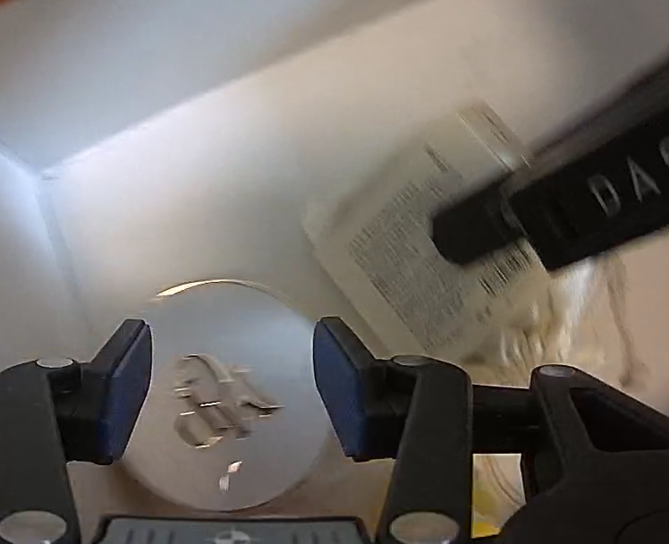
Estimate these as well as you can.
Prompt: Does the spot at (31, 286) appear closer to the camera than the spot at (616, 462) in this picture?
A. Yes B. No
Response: B. No

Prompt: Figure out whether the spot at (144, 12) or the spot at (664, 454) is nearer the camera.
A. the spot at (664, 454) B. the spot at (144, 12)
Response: A. the spot at (664, 454)

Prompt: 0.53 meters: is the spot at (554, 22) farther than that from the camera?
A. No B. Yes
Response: A. No

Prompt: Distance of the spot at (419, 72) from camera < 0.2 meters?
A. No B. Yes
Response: A. No

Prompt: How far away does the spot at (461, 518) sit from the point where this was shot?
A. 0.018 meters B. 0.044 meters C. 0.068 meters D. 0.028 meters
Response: C. 0.068 meters

